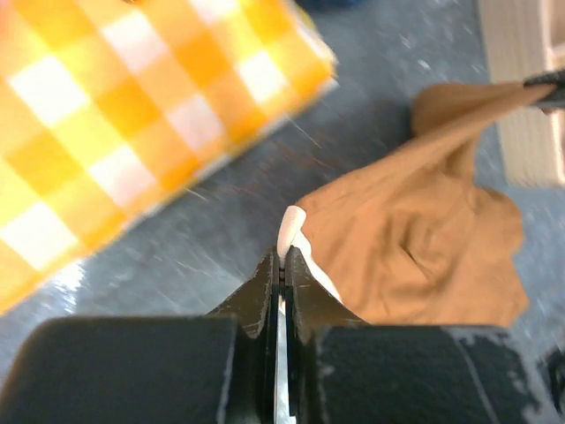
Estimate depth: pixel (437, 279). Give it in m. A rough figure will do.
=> Pixel (437, 279) sits about 0.31 m away.
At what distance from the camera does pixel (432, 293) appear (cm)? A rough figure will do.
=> Close to 30 cm.
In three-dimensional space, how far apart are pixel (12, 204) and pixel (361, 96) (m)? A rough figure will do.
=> About 0.23 m.
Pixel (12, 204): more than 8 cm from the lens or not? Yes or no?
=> yes
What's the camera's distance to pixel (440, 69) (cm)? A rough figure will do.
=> Somewhere near 29 cm.
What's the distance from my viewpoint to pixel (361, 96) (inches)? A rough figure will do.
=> Looks like 10 in.
